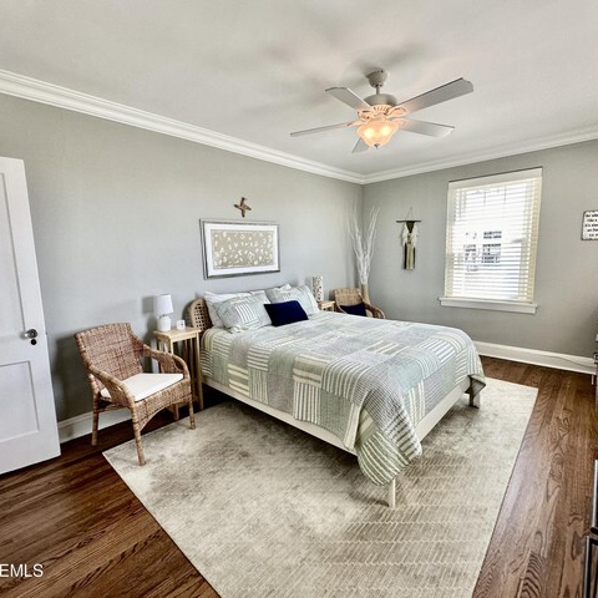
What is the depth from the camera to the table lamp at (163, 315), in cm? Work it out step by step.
Edge pixels: (162, 294), (165, 331)
Actual span across the view ≈ 34.5 cm
Span in pixels = √((165 − 162)² + (331 − 294)²) = 37 px
Focal length ≈ 330 px
Distance = focal length × actual span ÷ span in pixels = 330 × 34.5 ÷ 37 = 307.7 cm
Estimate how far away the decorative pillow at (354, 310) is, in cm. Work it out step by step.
Edge pixels: (341, 310), (365, 307)
Actual span across the view ≈ 36.2 cm
Span in pixels = √((365 − 341)² + (310 − 307)²) = 24 px
Distance = focal length × actual span ÷ span in pixels = 330 × 36.2 ÷ 24 = 497.8 cm
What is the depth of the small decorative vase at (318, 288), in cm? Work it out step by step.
Edge pixels: (317, 275), (319, 304)
Actual span across the view ≈ 40.7 cm
Span in pixels = √((319 − 317)² + (304 − 275)²) = 29 px
Distance = focal length × actual span ÷ span in pixels = 330 × 40.7 ÷ 29 = 463.1 cm
